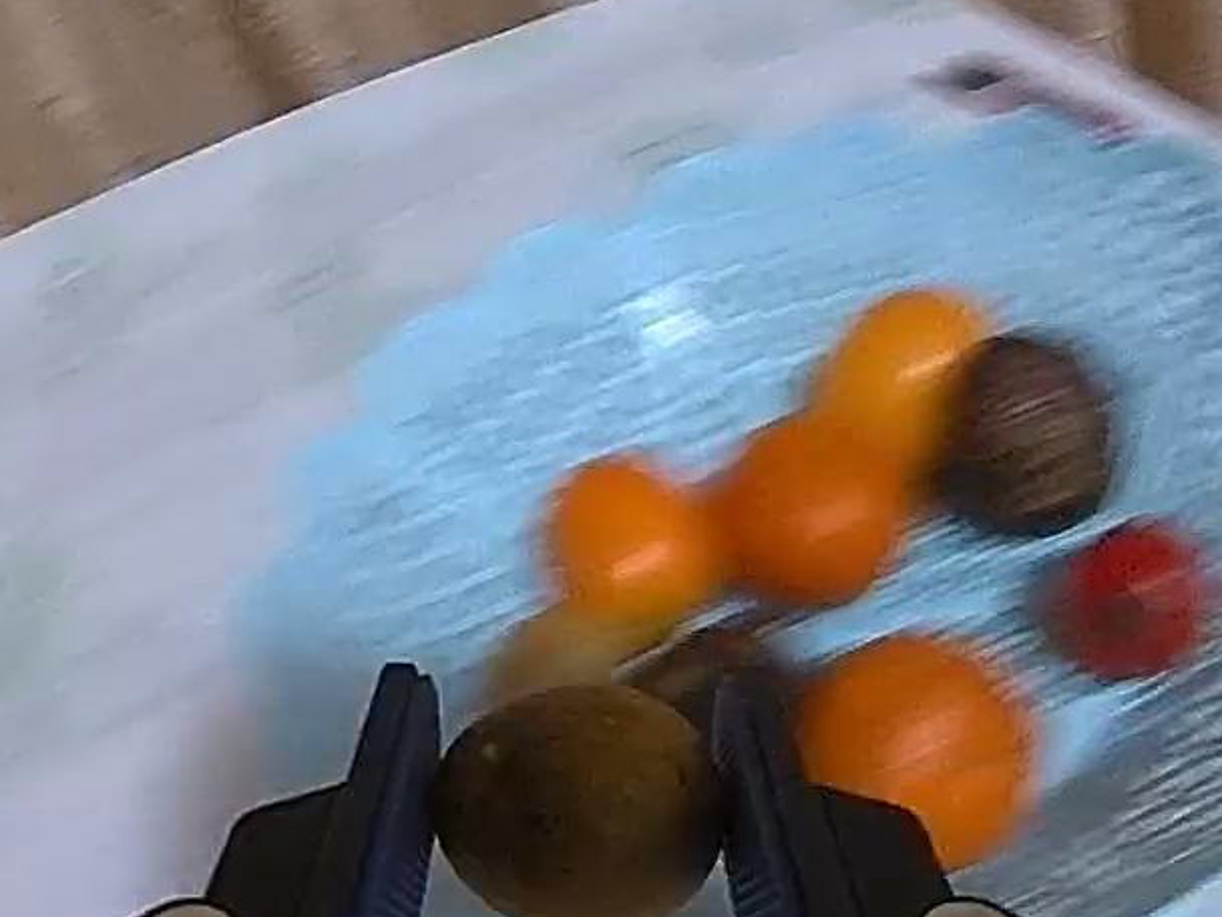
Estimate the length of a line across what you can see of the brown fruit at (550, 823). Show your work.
Physical size: about 2.6 cm
Edge pixels: (447, 858), (712, 769)
Size in pixels = sqrt((712 - 447)^2 + (858 - 769)^2) = 280 px
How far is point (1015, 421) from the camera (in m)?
0.223
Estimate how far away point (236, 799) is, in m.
0.252
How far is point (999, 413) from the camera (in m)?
0.225
